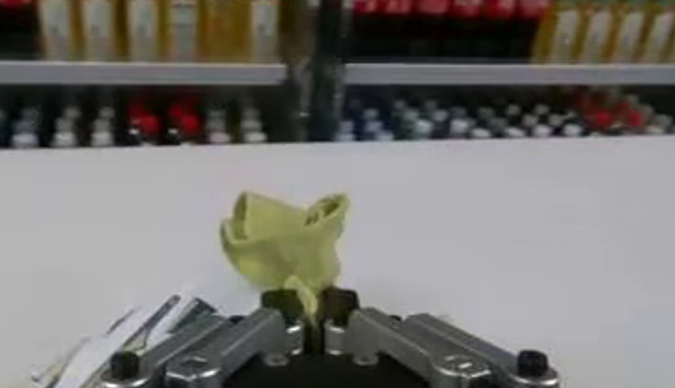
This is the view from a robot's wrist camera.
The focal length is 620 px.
For this image, is the spot at [209, 217] less than 40 cm away from the camera? Write 1 for yes and 0 for no. Answer: 0
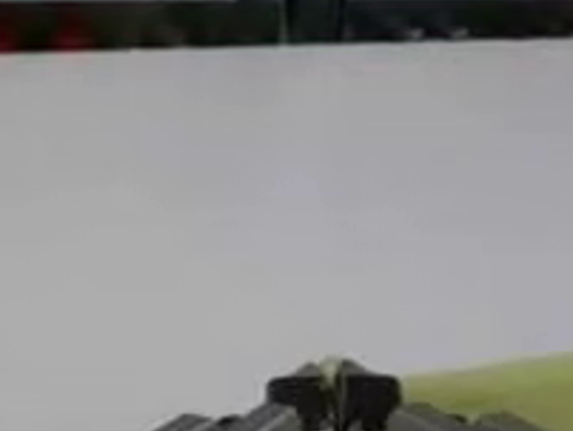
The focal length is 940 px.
For this image, is the spot at [232, 323] less than 80 cm away from the camera? Write 1 for yes and 0 for no. Answer: 1
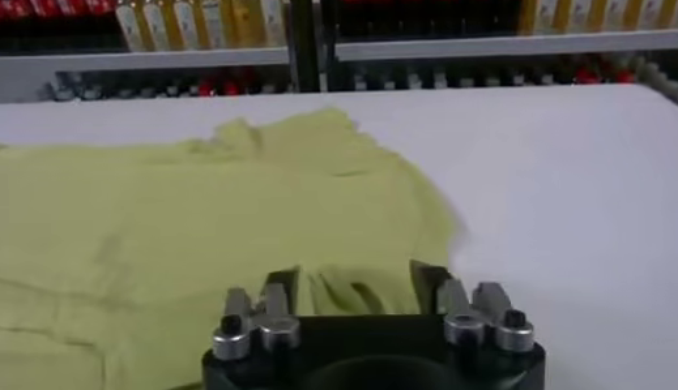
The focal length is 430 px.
For this image, is the spot at [9, 162] less than 100 cm away from the camera? Write 1 for yes and 0 for no. Answer: 1
